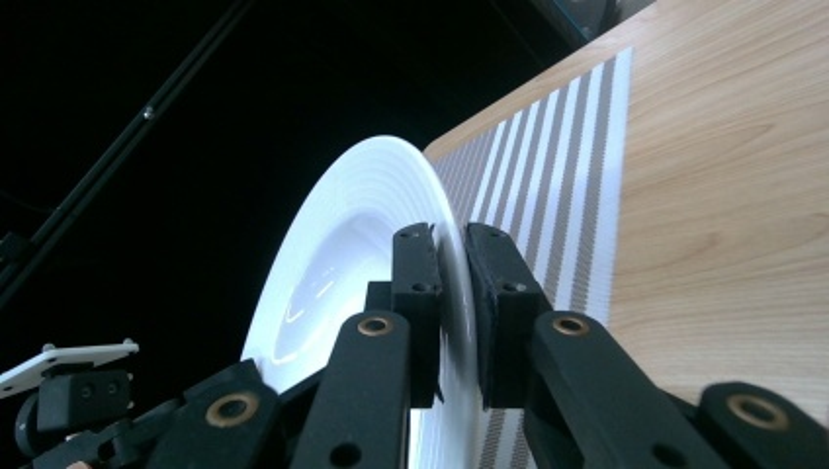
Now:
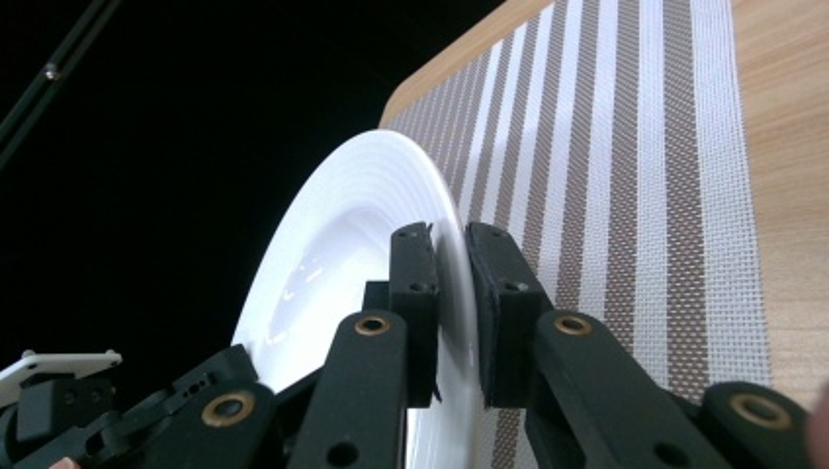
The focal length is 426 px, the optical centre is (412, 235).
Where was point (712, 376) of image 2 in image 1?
[587, 315]
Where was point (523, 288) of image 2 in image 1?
on the gripper
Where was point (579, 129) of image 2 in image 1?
[543, 186]
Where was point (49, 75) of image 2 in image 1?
[146, 115]
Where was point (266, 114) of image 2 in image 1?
[311, 156]
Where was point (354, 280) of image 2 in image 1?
hidden
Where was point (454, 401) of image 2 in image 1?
moved
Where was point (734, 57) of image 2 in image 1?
[623, 151]
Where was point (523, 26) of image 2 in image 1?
[519, 113]
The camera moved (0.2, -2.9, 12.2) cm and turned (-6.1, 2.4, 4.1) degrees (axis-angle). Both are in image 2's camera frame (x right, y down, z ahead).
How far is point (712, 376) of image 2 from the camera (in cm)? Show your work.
Same point in image 1: (587, 315)
Lens distortion: small
Corrected for the turn = (587, 315) rotated by (6.1, -2.4, -4.1) degrees = (568, 256)
Shift in x = 568 - 712 = -144 px
Pixels from centre = 568 - 412 = 156 px
Depth = (focal length × move right - pixels from centre × move ahead) / shift = (426 × 0.2 - 156 × 12.2) / (-144) = (85.2 - 1903.2) / (-144) = -1818 / (-144) = 12.6 cm
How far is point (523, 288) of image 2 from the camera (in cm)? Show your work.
Same point in image 1: it moves with the camera, so can't triangulate
Depth by eye ≈ 7.8 cm
